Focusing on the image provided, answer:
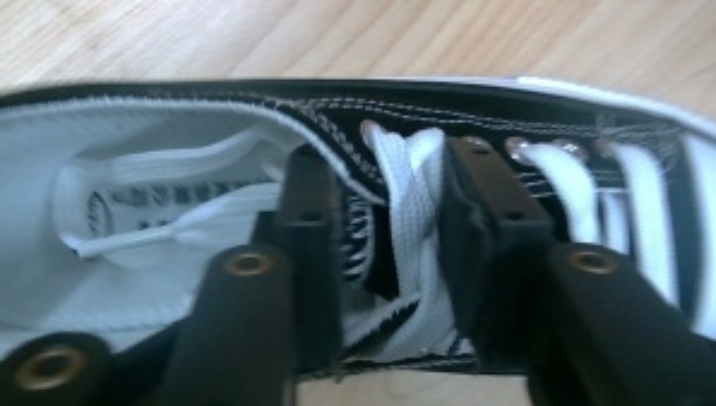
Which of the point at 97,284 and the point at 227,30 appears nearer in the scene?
the point at 97,284

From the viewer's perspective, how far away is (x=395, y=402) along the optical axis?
170 mm

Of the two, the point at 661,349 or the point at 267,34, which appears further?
the point at 267,34

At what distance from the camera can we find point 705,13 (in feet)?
0.65

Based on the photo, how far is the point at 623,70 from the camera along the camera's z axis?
19.2cm

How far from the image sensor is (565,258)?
0.08 metres

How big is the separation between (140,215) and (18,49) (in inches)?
3.06

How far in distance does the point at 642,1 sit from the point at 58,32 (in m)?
0.21

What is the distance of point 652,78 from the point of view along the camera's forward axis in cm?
19.3

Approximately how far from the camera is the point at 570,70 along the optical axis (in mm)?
190

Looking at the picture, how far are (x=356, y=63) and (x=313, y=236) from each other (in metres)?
0.11

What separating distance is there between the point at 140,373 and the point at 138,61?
0.446ft

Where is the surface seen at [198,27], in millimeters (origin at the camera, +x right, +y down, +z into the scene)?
(-54, -59, 175)

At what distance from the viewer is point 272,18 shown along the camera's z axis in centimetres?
17.9

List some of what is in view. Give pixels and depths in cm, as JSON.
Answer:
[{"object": "sneaker", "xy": [145, 207], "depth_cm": 14.2}]

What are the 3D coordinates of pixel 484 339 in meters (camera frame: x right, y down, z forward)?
(0.021, 0.023, 0.087)

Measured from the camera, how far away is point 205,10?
0.578 feet

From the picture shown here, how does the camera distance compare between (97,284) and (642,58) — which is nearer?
(97,284)
